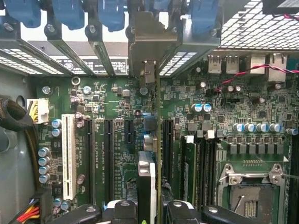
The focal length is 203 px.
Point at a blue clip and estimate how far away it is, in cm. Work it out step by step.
Location: (71, 12)
Edges: (54, 15), (84, 15)
Span in the image = 84 - 54 = 30 px
Physical span ~ 1.3 cm
Distance = focal length * physical span / span in the image = 203 * 1.3 / 30 = 8.8 cm
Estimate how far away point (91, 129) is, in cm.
20.9
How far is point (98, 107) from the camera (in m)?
0.211
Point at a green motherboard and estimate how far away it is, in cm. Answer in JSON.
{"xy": [102, 93], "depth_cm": 21.1}
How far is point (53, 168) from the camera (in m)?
0.213
